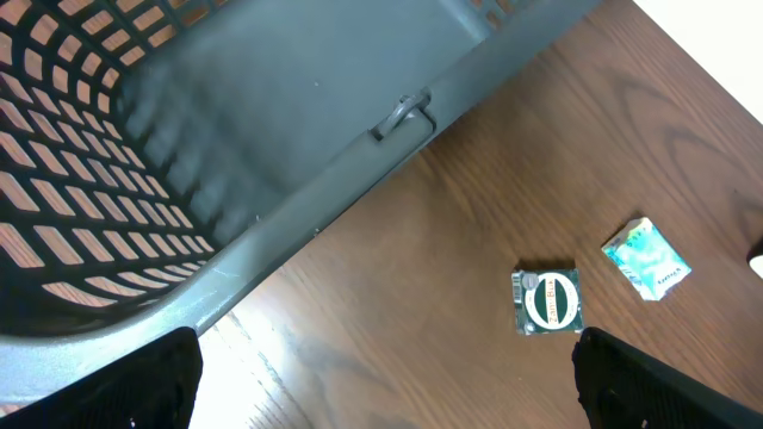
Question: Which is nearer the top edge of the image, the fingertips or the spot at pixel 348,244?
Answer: The spot at pixel 348,244 is nearer the top of the image than the fingertips.

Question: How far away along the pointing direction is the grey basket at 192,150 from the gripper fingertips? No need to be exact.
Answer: 31 cm ahead.

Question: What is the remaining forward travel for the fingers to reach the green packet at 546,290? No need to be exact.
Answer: About 24 cm along the axis.

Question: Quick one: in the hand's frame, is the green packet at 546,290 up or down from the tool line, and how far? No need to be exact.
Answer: The TCP, moving up or down in the end effector's frame to center on the green packet at 546,290, needs to go 16 cm down.

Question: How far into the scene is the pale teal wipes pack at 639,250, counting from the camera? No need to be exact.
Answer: Around 39 cm.

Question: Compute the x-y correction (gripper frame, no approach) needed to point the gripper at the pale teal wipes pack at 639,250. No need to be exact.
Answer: Move 26 cm to the right and 13 cm down.

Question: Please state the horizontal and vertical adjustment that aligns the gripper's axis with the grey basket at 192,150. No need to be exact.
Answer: In gripper coordinates, pointing the fingers straight at the grey basket at 192,150 calls for a shift of 19 cm to the left and 4 cm down.

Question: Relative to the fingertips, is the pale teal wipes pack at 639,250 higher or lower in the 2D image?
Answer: The pale teal wipes pack at 639,250 is higher in the 2D image.

